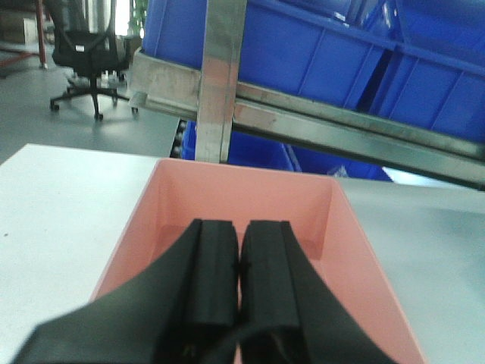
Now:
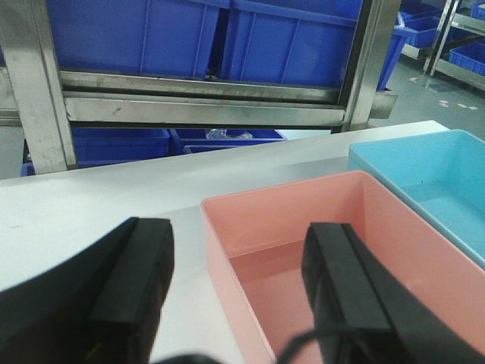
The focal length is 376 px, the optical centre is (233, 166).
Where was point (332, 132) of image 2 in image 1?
[480, 189]
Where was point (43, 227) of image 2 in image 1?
hidden
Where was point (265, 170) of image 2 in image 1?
[399, 207]
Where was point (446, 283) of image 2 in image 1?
out of view
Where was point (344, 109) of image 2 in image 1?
out of view
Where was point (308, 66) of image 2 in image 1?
[464, 118]
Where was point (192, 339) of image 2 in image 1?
hidden
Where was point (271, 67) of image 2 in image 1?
[423, 112]
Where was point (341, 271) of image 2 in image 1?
on the gripper
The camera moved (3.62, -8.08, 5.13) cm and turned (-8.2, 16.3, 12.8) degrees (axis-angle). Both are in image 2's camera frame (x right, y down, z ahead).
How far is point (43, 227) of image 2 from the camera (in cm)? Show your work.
Same point in image 1: hidden, so can't triangulate
Estimated depth ≈ 49.7 cm
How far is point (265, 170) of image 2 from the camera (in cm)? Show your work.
Same point in image 1: (399, 207)
Lens distortion: small
With the camera's turn undone = (399, 207) rotated by (8.2, -16.3, -12.8) degrees = (282, 129)
Disparity in y = 129 - 170 = -41 px
Pixels from centre = 129 - 166 = -37 px
Depth = (focal length * move down - pixels from centre * move ahead) / disparity = (376 * (-8.08) - (-37) * 5.13) / (-41) = (-3038.08 - (-189.81)) / (-41) = -2848.27 / (-41) = 69.5 cm
